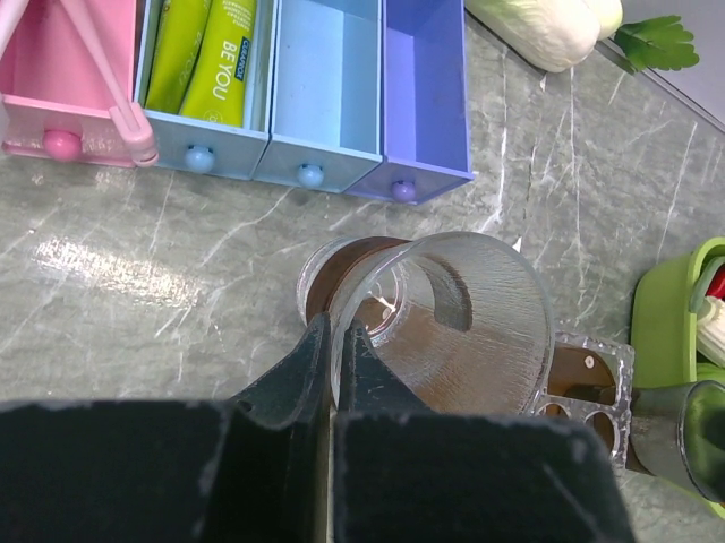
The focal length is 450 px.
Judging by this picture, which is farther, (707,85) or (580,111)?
(707,85)

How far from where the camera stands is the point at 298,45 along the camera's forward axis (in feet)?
1.182

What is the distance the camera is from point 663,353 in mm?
435

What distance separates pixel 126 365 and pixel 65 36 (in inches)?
8.68

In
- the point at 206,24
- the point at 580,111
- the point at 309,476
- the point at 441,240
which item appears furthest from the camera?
the point at 580,111

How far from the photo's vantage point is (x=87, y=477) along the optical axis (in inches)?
1.22

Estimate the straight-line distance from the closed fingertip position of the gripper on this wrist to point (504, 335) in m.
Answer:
0.070

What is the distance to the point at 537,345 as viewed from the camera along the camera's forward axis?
16.7cm

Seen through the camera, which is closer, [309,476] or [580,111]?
[309,476]

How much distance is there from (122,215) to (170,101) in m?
0.082

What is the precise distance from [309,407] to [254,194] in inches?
11.06

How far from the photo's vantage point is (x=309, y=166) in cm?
30.8

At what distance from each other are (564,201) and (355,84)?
10.52 inches

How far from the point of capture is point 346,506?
0.030m

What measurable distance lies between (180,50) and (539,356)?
0.939 ft

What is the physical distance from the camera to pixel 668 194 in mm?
557

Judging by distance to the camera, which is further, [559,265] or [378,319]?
[559,265]

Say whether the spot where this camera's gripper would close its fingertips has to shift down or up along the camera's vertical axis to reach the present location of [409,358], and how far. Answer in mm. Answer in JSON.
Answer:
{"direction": "down", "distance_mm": 21}

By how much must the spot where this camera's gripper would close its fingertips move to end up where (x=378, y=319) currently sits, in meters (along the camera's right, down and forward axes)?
(0.015, 0.004, 0.064)

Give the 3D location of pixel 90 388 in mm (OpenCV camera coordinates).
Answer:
(-170, 72, 275)

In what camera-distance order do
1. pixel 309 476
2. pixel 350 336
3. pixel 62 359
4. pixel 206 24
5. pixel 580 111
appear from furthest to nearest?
pixel 580 111 > pixel 206 24 > pixel 62 359 > pixel 350 336 > pixel 309 476

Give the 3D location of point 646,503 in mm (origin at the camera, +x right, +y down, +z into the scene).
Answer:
(304, 245, 468)

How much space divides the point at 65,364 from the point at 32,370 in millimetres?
17

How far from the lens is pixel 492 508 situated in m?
0.030

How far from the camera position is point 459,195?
0.416m

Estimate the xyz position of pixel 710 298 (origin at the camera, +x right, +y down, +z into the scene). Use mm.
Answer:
(338, 23, 423)

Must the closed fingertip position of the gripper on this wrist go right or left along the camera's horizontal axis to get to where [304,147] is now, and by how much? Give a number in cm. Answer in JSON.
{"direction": "left", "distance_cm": 3.0}
